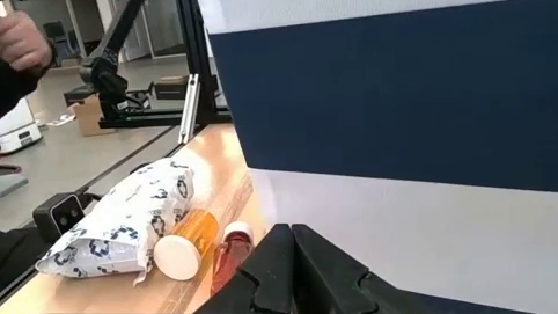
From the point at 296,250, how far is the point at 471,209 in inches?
3.49

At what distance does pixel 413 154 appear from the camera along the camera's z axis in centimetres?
14.2

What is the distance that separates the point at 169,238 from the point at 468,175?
270 mm

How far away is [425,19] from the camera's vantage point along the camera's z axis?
0.121 m

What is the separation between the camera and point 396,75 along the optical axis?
130 mm

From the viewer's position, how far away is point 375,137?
0.143 meters

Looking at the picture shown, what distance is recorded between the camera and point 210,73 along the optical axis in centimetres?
75.7

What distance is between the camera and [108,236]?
33.1 cm

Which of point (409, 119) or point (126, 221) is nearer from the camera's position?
point (409, 119)

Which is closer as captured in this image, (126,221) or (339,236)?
(339,236)

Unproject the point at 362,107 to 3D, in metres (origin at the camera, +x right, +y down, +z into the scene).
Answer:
(0.030, -0.018, 0.139)

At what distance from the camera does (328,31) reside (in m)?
0.130

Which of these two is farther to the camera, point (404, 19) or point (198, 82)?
point (198, 82)

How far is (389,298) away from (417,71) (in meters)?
0.087

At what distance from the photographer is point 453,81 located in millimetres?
127

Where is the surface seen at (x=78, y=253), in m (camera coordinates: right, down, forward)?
(-0.190, 0.091, 0.335)

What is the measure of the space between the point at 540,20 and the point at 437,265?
0.096 m

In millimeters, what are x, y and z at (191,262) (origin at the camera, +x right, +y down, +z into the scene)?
(-82, 98, 340)

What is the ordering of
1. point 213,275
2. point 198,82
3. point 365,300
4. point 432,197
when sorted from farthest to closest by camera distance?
point 198,82
point 213,275
point 432,197
point 365,300

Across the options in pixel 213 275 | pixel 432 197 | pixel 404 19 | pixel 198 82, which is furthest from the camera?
pixel 198 82

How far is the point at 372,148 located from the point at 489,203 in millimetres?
46

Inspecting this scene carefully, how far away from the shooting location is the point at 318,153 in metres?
0.152

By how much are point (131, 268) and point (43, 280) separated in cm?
10.9
